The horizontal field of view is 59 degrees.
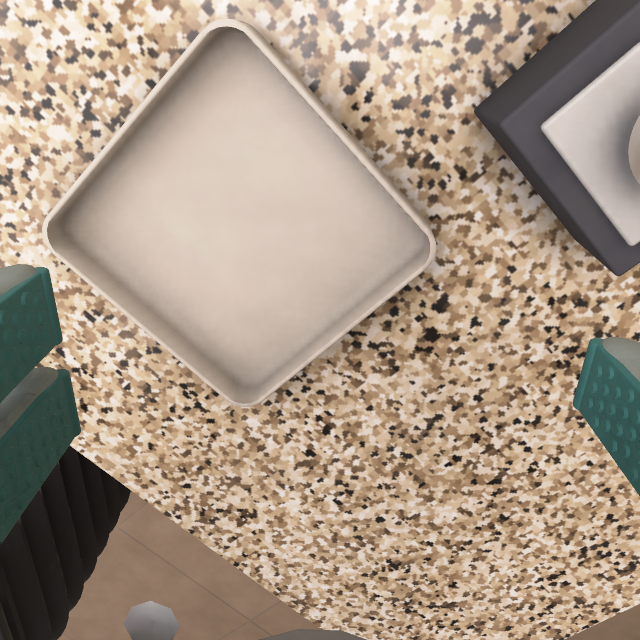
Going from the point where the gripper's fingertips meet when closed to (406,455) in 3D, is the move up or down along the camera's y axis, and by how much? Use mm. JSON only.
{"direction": "down", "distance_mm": 79}

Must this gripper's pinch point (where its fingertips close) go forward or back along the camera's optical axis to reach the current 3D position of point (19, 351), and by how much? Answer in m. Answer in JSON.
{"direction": "back", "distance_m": 0.020}

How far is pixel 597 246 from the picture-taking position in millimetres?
244

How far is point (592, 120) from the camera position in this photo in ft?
0.714

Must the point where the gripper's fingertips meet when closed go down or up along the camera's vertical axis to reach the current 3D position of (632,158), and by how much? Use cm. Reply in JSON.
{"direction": "up", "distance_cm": 6.8}

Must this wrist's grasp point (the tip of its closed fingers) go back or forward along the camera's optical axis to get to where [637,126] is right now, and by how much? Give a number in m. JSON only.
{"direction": "forward", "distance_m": 0.065}

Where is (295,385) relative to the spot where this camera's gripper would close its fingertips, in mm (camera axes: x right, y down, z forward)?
(-16, 31, 216)

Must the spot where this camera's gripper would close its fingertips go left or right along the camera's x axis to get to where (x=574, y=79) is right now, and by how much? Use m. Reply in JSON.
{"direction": "right", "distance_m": 0.097}

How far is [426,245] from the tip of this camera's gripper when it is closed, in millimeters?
174

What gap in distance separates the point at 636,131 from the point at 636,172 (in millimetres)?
14

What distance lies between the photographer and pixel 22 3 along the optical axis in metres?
0.263

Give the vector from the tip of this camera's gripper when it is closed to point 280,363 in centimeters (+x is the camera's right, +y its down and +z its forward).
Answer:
(-2.4, 1.6, 20.3)

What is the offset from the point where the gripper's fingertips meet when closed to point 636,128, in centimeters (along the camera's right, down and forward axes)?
(11.1, -7.7, 6.5)

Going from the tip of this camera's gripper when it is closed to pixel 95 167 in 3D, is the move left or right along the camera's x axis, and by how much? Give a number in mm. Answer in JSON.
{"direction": "left", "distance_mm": 108}

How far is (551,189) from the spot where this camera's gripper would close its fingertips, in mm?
154

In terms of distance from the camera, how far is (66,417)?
0.435 feet

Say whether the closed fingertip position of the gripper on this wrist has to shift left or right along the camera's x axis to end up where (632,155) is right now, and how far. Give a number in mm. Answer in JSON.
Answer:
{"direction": "right", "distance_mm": 111}

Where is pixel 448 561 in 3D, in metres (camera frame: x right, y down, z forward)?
(0.094, 0.176, 0.409)
